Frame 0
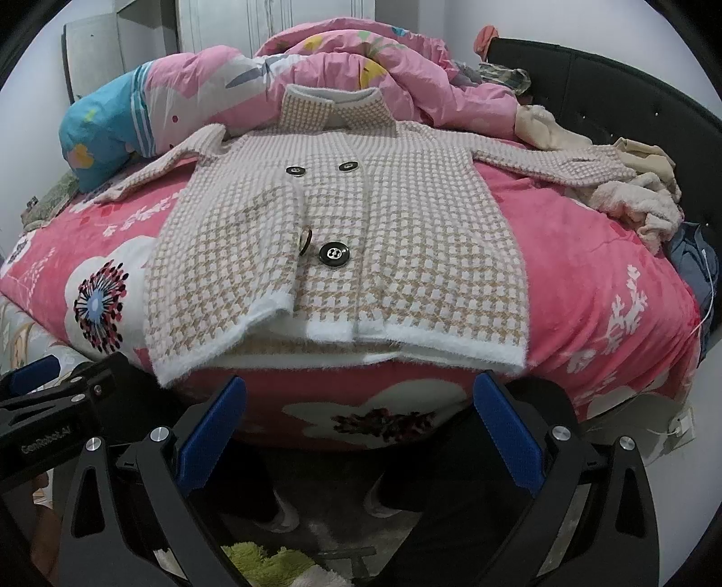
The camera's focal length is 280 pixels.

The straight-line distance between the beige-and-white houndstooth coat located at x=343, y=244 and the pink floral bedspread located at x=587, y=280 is 28.2 cm.
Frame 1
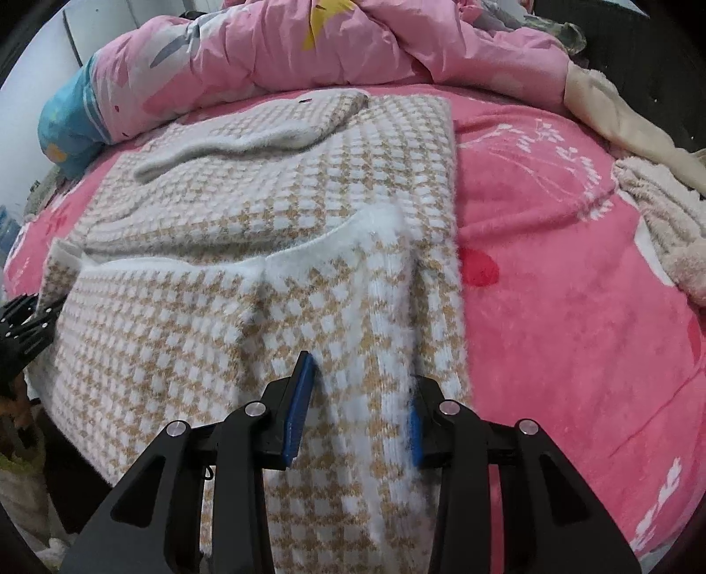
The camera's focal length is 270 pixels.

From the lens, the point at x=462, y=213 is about 17.3 cm away.
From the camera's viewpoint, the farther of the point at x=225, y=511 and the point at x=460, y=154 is the point at x=460, y=154.
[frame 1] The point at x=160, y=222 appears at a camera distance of 14.7 cm.
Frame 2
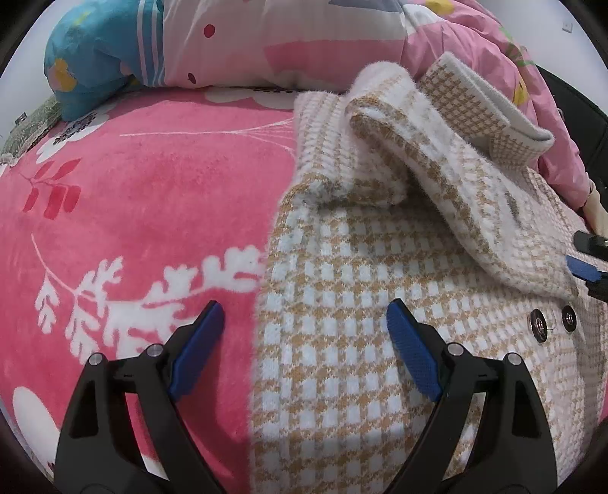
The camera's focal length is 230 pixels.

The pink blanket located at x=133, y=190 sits 14.9 cm from the camera.
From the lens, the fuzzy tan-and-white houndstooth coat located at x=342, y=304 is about 10.6 cm away.
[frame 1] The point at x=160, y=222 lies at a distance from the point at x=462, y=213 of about 20.7 cm.
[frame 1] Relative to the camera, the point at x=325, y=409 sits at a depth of 10.9 cm.
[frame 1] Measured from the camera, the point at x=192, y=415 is 11.3 cm away.
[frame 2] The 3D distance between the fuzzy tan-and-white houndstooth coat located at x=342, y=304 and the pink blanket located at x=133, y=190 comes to 17.7 cm.
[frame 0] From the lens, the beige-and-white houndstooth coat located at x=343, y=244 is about 26.2 cm away.
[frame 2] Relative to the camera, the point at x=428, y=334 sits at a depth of 7.9 cm.
